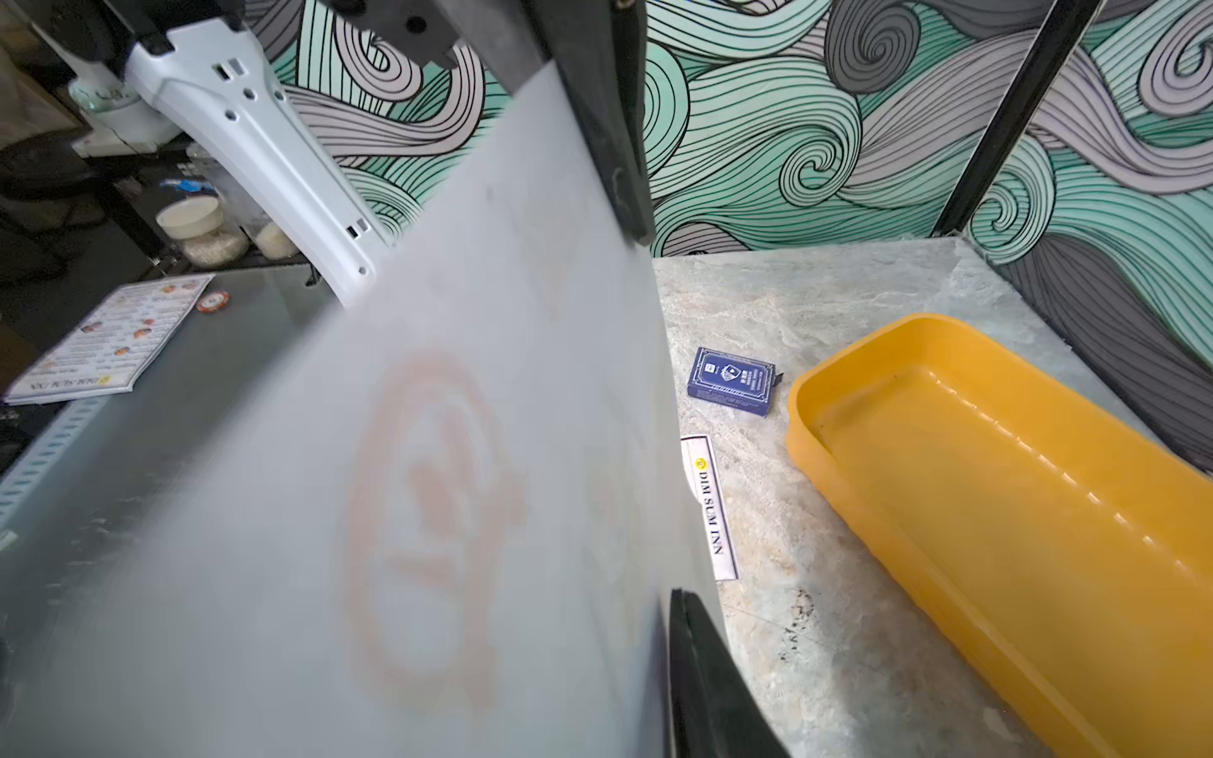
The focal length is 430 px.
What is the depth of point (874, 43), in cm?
53.3
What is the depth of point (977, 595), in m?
0.364
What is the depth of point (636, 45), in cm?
10.5
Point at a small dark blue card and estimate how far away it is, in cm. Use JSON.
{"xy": [730, 380], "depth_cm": 49.2}
